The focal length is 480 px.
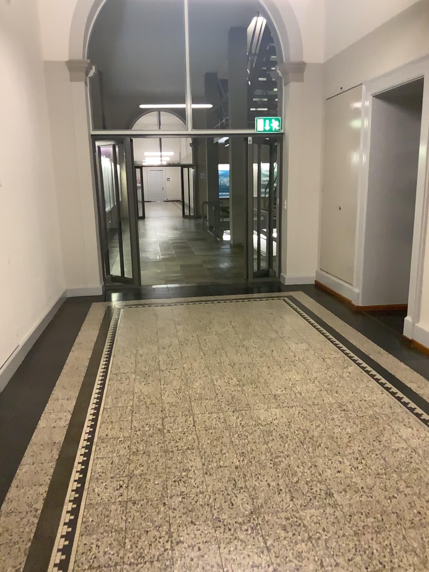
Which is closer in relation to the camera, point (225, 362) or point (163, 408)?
point (163, 408)

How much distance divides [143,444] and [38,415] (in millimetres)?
836

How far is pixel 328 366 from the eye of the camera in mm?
3904

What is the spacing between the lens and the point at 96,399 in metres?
3.37

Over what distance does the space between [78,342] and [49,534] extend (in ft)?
8.43

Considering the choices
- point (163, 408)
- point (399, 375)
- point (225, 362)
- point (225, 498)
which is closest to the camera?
point (225, 498)

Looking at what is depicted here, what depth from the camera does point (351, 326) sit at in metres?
4.96

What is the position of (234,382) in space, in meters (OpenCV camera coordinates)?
(0.16, 0.78, 3.63)

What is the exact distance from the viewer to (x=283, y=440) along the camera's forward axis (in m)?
2.82

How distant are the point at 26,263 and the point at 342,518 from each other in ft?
11.5

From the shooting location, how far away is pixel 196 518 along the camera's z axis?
86.2 inches

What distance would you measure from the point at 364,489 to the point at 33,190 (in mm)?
3988

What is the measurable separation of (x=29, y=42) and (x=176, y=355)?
3.48 m

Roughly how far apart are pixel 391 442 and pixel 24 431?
87.4 inches

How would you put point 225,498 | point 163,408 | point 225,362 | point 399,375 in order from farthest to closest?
point 225,362, point 399,375, point 163,408, point 225,498

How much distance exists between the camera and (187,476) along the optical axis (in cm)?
249

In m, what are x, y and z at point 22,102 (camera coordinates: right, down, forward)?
(-1.78, -1.65, 4.43)

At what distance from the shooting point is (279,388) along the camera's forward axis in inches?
138

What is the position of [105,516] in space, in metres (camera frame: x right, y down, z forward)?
(-0.50, 1.10, 2.21)

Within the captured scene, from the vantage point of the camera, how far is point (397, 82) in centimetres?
453

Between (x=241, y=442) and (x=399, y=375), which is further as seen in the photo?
(x=399, y=375)

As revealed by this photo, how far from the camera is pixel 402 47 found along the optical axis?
439cm
